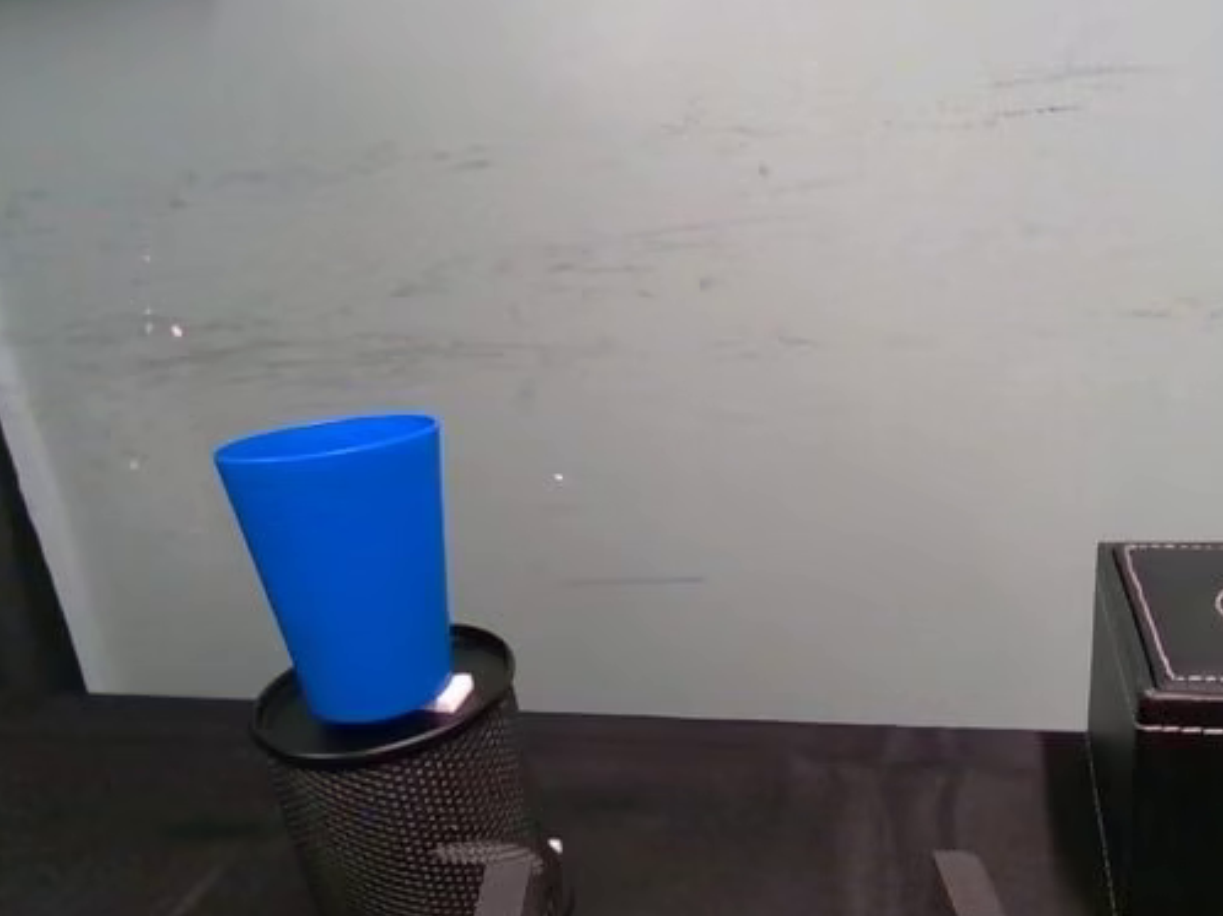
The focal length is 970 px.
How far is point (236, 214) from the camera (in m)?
0.754
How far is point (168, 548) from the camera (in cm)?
89.8
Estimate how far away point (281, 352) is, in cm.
79.0
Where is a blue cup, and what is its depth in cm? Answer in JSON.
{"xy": [335, 499], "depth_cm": 24.8}
